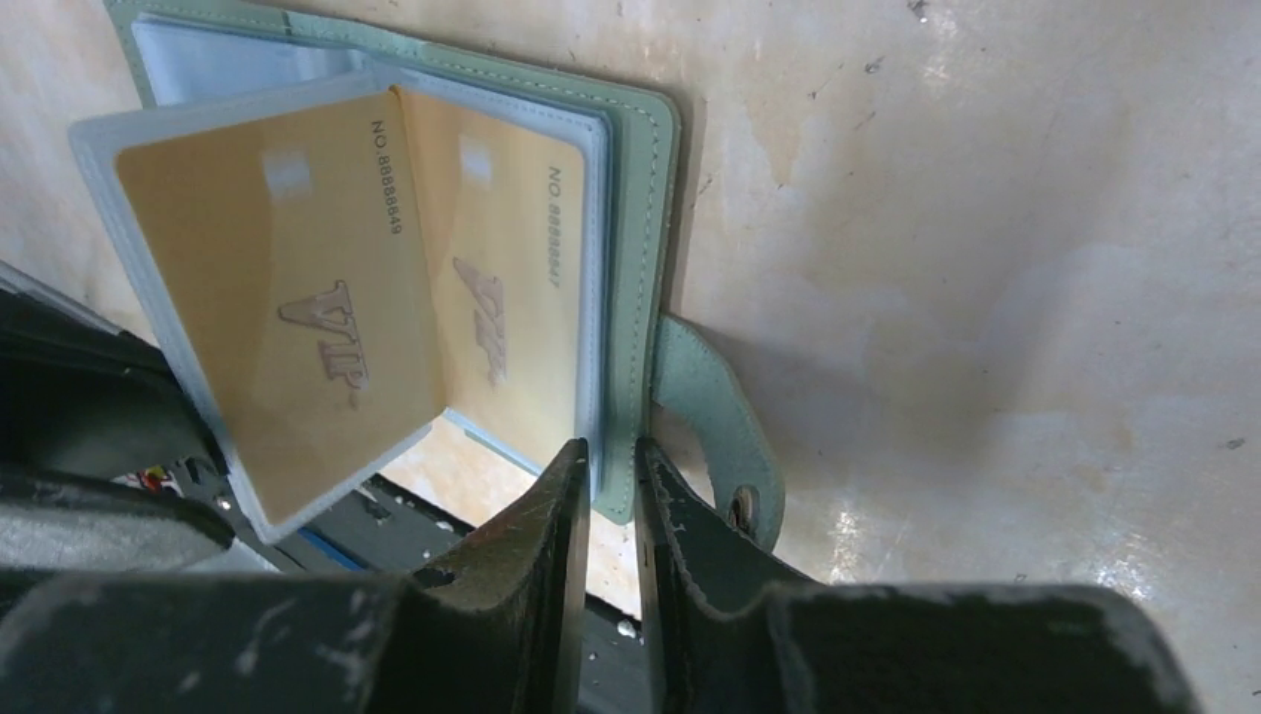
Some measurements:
Operator: Planning a pinch grasp: is the gold card near (274,200) narrower than the 100 mm finger gap? True or false?
Robot: True.
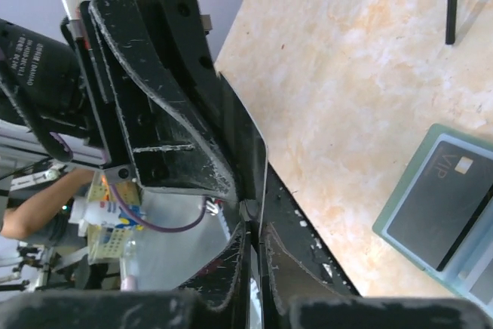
Operator: Planning a pinch grasp: is the black VIP card near (460,179) narrower than the 100 mm finger gap? True or false?
Robot: True.
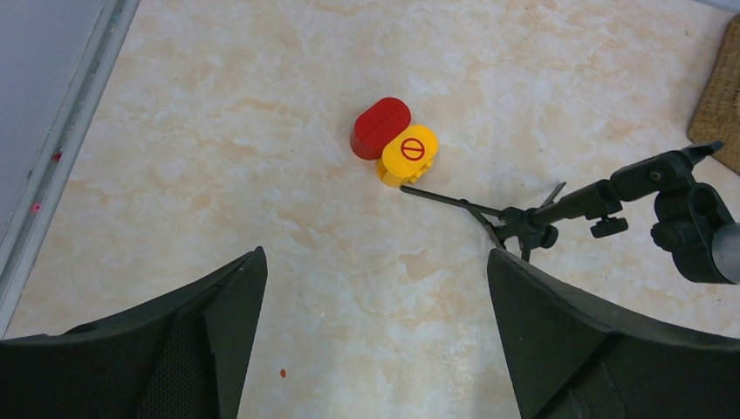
Operator: Planning a pinch grasp: is the red block near (384,121) narrower than the 50 mm finger gap? True or false?
Robot: True.
